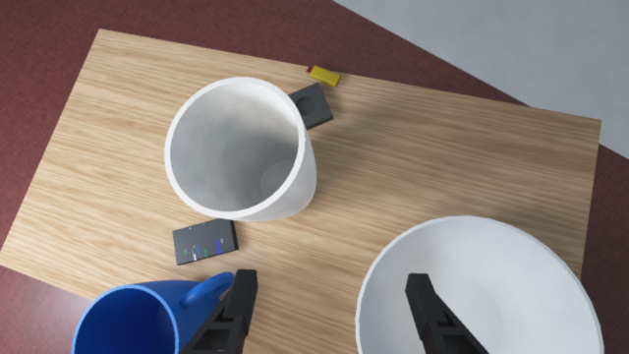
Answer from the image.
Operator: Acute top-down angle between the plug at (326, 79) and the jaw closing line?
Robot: 26 degrees
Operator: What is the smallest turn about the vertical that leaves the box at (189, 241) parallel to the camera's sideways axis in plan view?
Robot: 14 degrees
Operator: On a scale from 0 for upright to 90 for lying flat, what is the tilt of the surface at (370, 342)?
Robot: 34 degrees
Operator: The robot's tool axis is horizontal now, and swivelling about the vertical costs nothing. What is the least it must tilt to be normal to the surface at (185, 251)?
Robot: 90 degrees
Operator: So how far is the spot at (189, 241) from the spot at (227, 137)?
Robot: 5.5 inches
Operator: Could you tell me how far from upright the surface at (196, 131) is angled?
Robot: 2 degrees
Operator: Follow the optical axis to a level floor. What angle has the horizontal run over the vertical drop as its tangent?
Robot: 15 degrees
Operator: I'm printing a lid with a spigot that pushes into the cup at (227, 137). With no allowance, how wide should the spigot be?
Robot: 3.5 inches
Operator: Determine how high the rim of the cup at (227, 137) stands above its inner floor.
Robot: 5.9 inches
